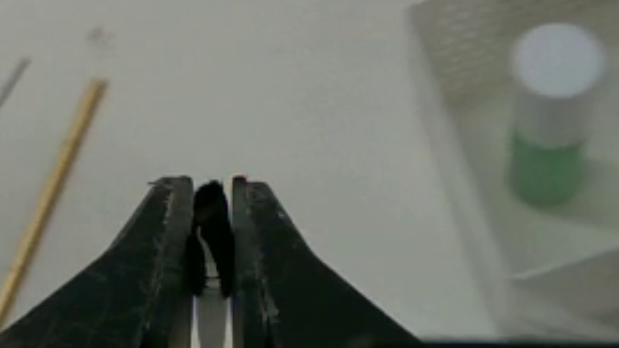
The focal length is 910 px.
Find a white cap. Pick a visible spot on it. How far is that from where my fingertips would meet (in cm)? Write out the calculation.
Where the fingertips would meet: at (211, 200), depth ≈ 14.9 cm
White cap: at (558, 63), depth ≈ 31.9 cm
Ahead = object depth - fingertip depth = 31.9 - 14.9 = 17.0 cm
Right of the fingertips ≈ 12.2 cm
Down from the fingertips ≈ -2.4 cm
Straight-line distance = sqrt(ahead^2 + right^2 + down^2) = sqrt(17.0^2 + 12.2^2 + (-2.4)^2) = 21.1 cm
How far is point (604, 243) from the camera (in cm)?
39.8
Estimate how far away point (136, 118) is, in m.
0.492
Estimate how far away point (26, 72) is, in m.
0.526
